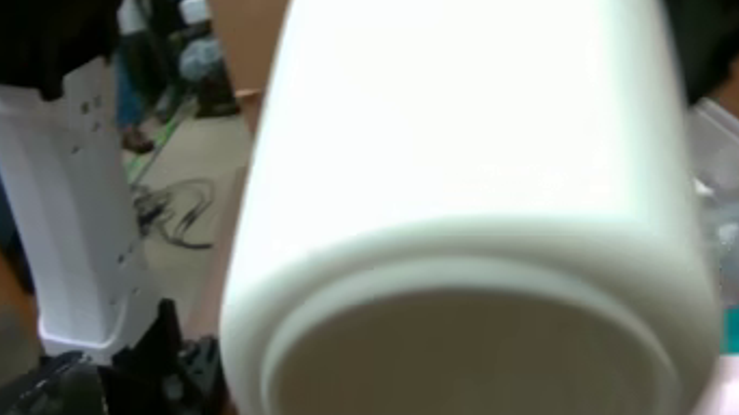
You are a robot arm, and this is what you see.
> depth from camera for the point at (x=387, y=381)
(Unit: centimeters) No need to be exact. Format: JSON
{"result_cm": 8}
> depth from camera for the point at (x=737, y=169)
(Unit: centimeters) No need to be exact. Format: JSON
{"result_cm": 63}
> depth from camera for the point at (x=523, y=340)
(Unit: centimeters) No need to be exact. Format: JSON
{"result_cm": 7}
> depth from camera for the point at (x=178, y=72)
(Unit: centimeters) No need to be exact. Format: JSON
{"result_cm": 321}
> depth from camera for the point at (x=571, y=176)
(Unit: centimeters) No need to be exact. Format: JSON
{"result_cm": 7}
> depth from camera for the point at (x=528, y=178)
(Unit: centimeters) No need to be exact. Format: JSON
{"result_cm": 7}
